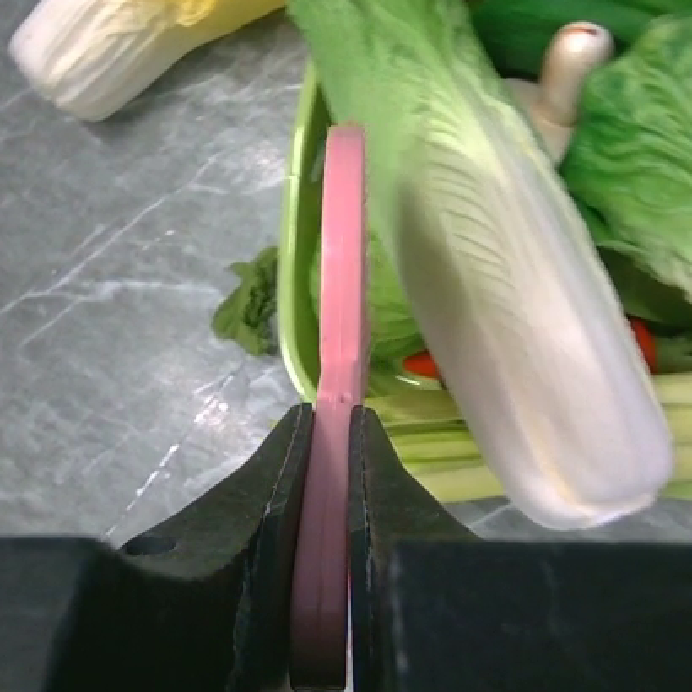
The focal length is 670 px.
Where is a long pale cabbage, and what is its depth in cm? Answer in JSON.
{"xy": [476, 223], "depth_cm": 25.9}
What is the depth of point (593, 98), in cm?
28.5
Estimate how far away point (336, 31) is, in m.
0.303
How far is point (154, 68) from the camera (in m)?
0.443
